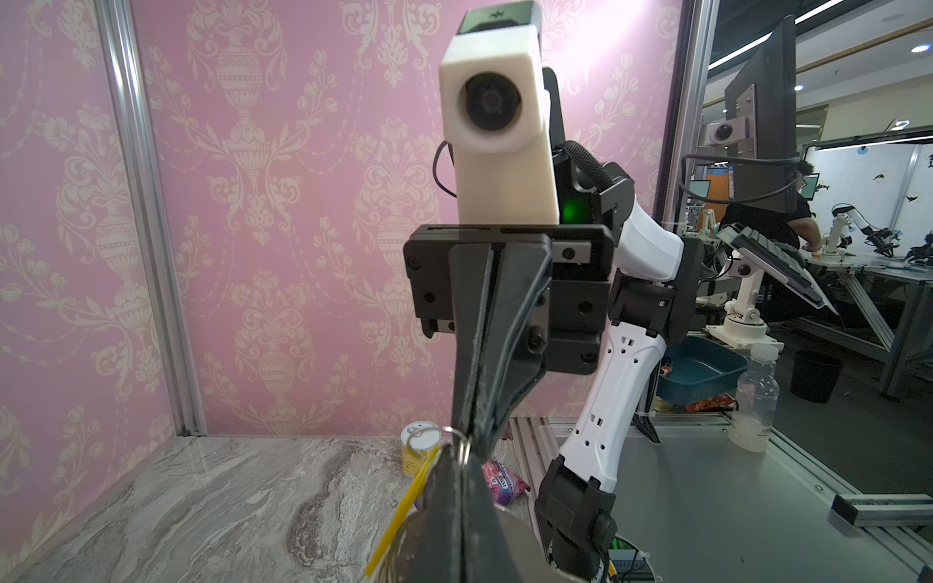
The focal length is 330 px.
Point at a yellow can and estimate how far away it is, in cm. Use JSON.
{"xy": [423, 434], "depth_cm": 61.1}
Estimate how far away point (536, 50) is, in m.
0.105
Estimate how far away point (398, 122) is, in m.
0.618
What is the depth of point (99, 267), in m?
0.562
